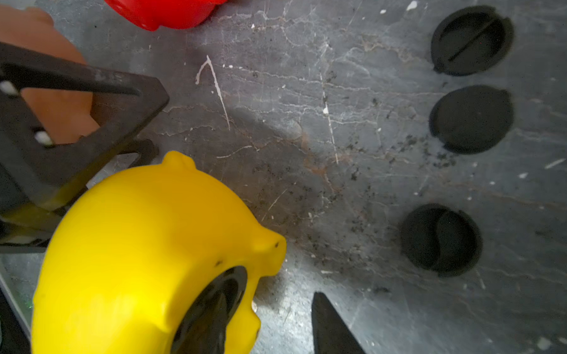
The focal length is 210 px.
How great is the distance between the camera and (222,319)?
8.7 cm

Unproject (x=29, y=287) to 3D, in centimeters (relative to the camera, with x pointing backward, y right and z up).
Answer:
(-22.9, -29.9, -12.2)

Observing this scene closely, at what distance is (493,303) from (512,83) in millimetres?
108

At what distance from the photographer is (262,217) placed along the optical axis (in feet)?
0.507

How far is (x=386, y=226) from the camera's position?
0.431 feet

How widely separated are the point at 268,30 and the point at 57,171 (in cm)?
15.7

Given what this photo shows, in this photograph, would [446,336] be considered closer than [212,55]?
Yes

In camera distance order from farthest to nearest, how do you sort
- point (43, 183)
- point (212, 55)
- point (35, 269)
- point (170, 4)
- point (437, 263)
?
point (35, 269)
point (212, 55)
point (170, 4)
point (437, 263)
point (43, 183)

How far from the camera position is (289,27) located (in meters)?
0.162

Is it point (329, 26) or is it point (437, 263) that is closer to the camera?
point (437, 263)

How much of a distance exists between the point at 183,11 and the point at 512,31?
20.1 centimetres

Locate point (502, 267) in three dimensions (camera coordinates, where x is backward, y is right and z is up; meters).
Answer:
(-0.115, 0.112, -0.043)

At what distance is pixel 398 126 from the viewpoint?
13.5 cm

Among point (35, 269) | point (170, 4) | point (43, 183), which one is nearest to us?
point (43, 183)

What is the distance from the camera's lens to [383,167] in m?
0.135

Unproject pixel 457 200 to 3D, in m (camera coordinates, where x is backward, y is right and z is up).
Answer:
(-0.123, 0.096, -0.012)

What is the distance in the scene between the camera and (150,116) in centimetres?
11.5

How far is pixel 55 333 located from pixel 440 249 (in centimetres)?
17.0

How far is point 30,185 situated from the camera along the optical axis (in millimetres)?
73

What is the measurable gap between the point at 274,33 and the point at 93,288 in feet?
0.587

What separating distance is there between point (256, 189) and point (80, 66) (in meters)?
0.114

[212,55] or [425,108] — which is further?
[212,55]

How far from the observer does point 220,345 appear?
85mm
